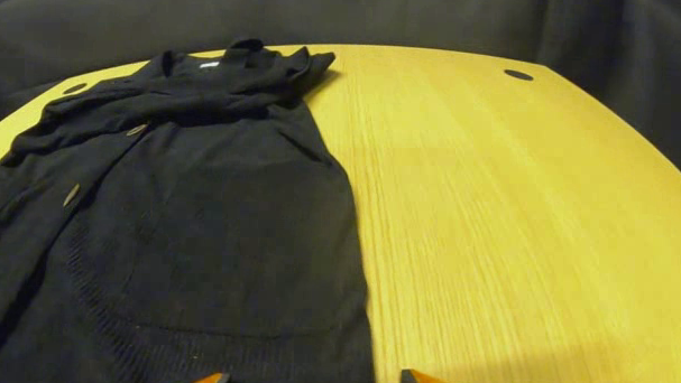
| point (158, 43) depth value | 75 centimetres. |
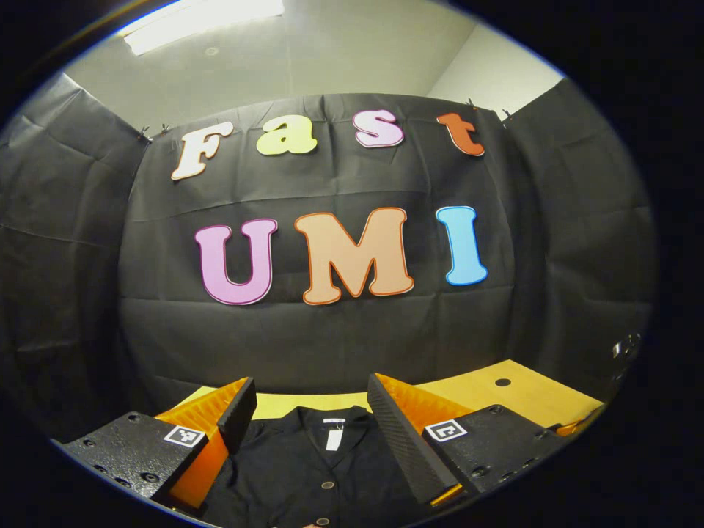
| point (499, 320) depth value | 66 centimetres. |
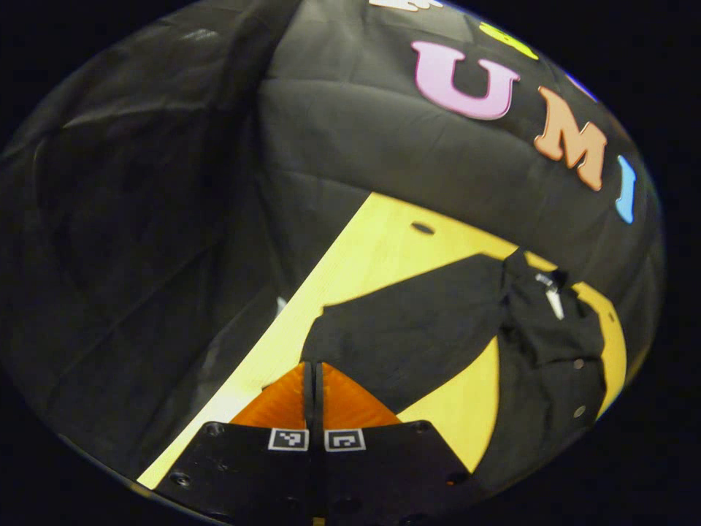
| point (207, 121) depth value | 32 centimetres. |
